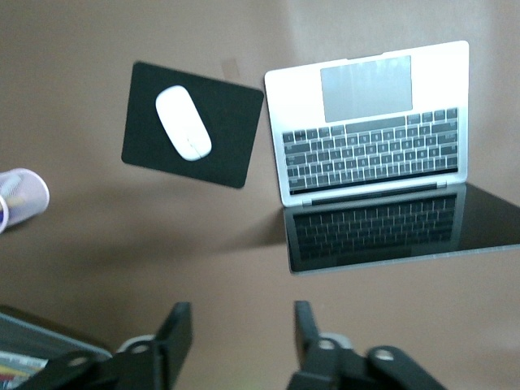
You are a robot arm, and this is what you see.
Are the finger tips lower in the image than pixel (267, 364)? no
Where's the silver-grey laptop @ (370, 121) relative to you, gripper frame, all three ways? right by 0.177 metres, then up by 0.153 metres, then forward by 0.337 metres
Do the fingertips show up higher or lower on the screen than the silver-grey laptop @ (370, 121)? lower
